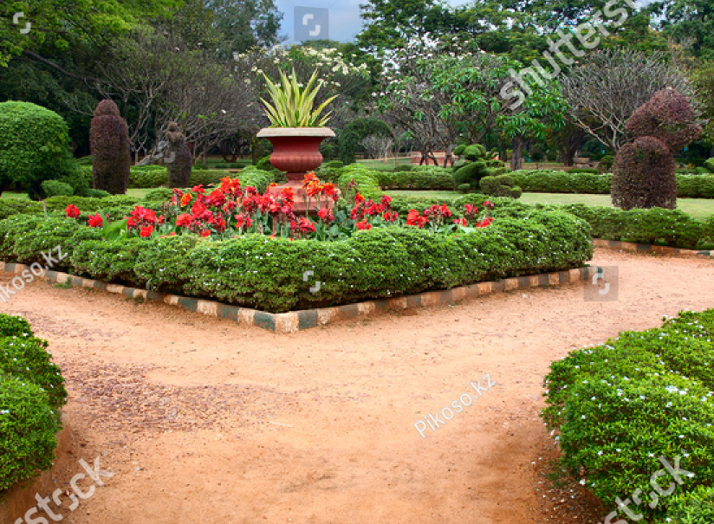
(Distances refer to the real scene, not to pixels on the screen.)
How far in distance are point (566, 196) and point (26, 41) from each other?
56.5 feet

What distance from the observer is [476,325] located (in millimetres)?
7262

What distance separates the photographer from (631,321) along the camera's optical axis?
757 centimetres

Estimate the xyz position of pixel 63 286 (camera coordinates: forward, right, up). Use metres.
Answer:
(8.55, -3.32, -0.27)

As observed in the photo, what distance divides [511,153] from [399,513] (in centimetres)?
3379

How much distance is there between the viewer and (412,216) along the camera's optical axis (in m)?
9.01

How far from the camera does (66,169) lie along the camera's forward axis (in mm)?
14757

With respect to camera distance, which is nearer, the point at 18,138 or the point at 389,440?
the point at 389,440

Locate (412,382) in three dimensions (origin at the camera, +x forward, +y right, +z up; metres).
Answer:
(5.55, 0.39, -0.87)

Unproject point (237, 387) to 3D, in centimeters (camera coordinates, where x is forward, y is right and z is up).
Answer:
(533, -84, -88)

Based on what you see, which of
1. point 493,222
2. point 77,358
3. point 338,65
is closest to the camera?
point 77,358

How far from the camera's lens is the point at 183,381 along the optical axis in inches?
214

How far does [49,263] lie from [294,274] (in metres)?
3.64

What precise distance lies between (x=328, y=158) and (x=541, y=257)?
2266 centimetres

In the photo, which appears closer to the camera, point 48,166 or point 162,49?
point 48,166

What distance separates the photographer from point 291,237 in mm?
8755

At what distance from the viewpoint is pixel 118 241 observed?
8.45 m

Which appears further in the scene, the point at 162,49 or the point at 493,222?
the point at 162,49

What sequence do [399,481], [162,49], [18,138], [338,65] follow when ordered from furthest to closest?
[338,65] > [162,49] > [18,138] > [399,481]

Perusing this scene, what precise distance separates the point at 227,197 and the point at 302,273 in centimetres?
261

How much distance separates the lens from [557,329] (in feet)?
23.7

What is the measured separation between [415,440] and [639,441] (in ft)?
4.77

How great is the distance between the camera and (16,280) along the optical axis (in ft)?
28.5
